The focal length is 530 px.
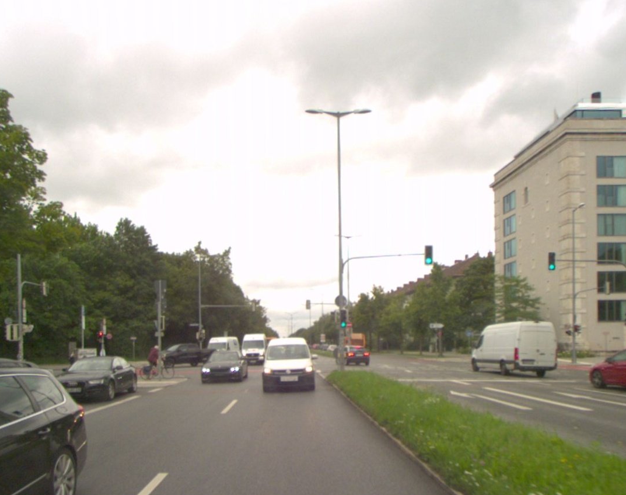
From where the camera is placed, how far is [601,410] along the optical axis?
40.4 ft

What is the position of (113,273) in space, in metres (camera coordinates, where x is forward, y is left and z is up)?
(63.55, 24.27, -3.23)

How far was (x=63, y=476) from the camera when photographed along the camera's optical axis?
4657 mm

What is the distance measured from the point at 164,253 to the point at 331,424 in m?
58.2

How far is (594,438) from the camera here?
8.53 meters

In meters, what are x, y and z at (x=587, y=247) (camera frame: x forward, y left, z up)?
(53.97, -26.54, -0.30)

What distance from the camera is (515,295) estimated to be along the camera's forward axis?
55542 millimetres

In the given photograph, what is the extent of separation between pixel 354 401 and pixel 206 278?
51042mm

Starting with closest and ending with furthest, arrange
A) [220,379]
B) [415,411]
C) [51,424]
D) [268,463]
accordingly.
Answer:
[51,424]
[268,463]
[415,411]
[220,379]

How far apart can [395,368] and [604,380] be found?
1525 centimetres

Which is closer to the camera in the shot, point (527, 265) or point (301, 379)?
point (301, 379)

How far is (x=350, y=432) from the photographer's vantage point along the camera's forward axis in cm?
950

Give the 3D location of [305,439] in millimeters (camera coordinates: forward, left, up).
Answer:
(8844, 157, -3343)

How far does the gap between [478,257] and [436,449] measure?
259 ft

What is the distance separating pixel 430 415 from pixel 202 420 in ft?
17.7

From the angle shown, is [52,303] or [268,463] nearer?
[268,463]

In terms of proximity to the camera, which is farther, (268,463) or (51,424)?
(268,463)

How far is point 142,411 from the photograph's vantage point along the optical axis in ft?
43.9

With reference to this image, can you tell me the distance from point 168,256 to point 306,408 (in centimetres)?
6908

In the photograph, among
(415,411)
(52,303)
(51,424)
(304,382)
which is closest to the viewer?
(51,424)

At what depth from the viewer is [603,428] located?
31.8 feet

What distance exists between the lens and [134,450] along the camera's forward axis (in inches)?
320

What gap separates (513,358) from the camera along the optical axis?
81.0 feet
